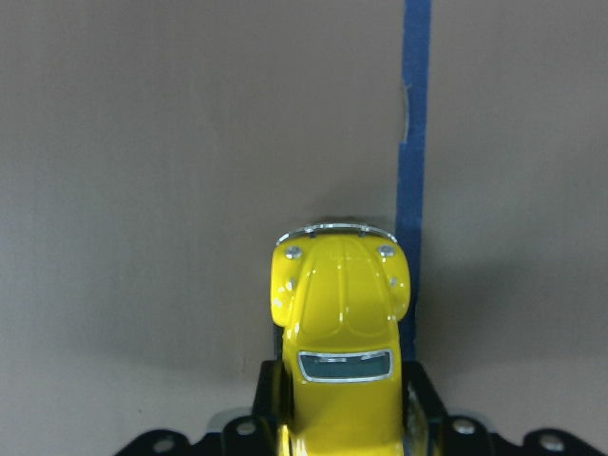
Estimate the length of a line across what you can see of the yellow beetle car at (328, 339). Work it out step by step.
Actual span ≈ 3.6 cm
Opposite edges: (282, 339), (398, 339)
Span in the image = 398 − 282 = 116 px
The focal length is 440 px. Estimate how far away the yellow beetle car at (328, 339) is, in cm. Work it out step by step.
Distance from the camera = focal length × actual span ÷ span in the image = 440 × 3.6 ÷ 116 = 13.7 cm
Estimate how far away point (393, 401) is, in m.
0.132
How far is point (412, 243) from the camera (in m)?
0.168
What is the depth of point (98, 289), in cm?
16.4
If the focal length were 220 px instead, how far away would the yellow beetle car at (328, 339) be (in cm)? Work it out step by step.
Distance from the camera = focal length × actual span ÷ span in the image = 220 × 3.6 ÷ 116 = 6.8 cm
